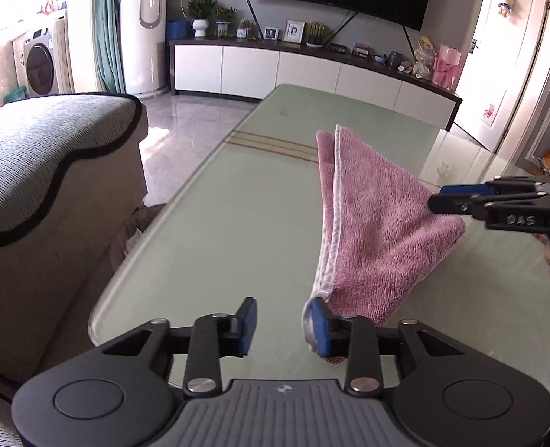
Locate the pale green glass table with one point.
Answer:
(226, 223)

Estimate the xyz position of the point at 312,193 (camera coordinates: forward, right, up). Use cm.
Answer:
(33.0, 4.5, 3.6)

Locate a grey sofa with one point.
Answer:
(40, 167)

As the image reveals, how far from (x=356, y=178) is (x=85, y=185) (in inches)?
23.52

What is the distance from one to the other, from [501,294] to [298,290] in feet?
0.817

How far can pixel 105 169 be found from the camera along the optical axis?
0.610m

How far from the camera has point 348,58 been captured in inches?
56.71

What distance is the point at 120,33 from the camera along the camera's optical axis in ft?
4.617

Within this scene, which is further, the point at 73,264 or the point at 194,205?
the point at 73,264

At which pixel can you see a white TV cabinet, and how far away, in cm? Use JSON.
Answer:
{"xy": [300, 71], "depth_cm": 152.6}

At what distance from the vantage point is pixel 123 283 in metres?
0.215

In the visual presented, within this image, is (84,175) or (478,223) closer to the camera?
(478,223)

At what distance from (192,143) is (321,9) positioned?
126.5 centimetres

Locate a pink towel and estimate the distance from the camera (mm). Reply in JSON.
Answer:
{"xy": [374, 223], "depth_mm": 248}

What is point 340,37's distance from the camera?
1.559 meters

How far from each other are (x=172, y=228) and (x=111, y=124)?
0.537 m

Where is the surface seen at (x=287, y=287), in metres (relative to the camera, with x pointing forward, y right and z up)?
(0.233, 0.011, -0.054)

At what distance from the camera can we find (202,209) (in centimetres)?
29.2

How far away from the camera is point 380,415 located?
4.7cm

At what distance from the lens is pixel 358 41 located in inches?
60.76

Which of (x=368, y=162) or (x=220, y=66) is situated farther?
(x=220, y=66)
